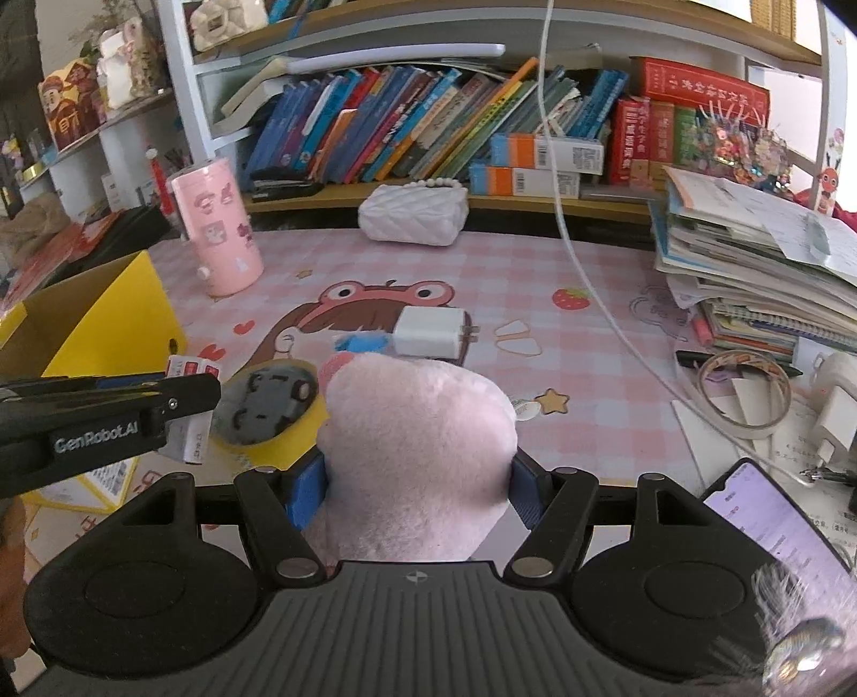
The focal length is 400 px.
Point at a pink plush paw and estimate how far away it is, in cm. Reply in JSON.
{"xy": [420, 456], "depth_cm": 11.3}
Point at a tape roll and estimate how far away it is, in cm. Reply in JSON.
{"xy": [709, 410], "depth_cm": 24.1}
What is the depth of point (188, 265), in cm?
55.2
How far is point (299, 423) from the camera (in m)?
0.24
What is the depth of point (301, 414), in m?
0.24
